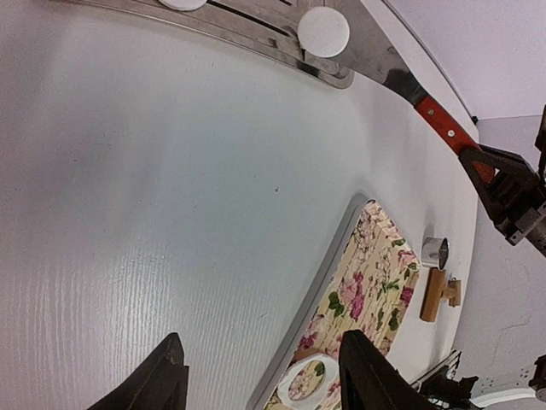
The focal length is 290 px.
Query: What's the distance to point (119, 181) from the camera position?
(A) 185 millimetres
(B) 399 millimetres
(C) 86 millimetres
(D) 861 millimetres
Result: A
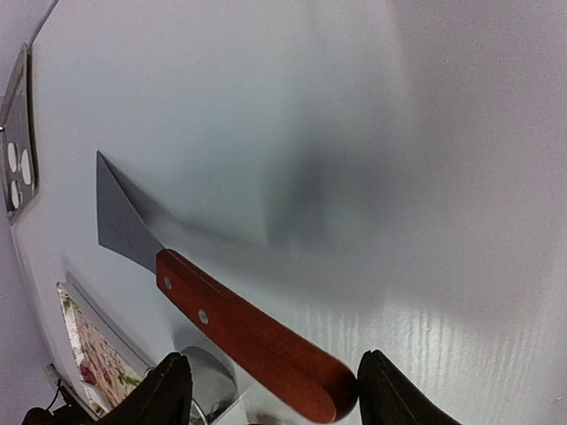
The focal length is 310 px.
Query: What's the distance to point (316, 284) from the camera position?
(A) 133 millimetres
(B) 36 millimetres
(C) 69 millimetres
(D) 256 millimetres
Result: A
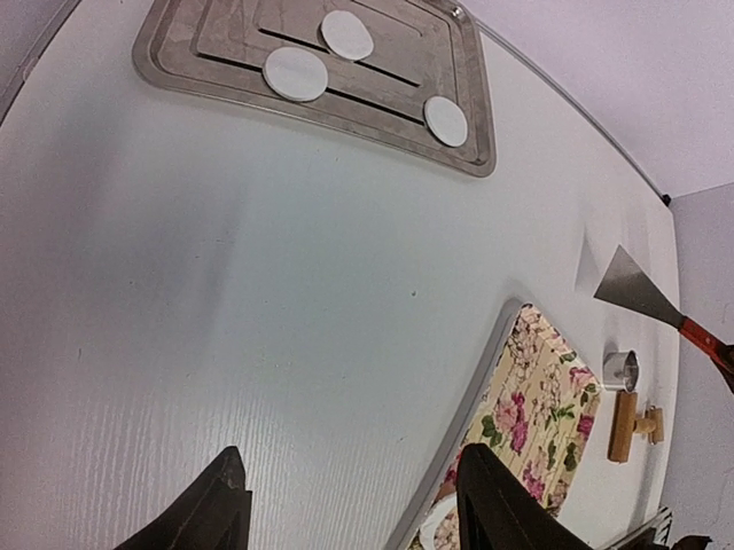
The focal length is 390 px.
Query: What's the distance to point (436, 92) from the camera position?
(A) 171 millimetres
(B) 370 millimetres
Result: B
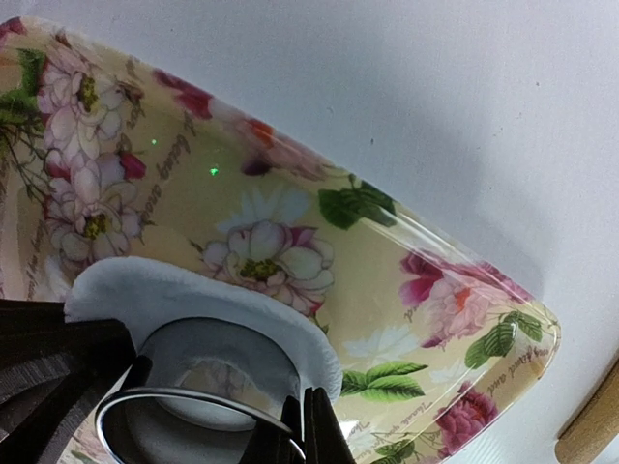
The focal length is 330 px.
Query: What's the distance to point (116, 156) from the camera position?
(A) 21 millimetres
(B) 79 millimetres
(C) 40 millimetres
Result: B
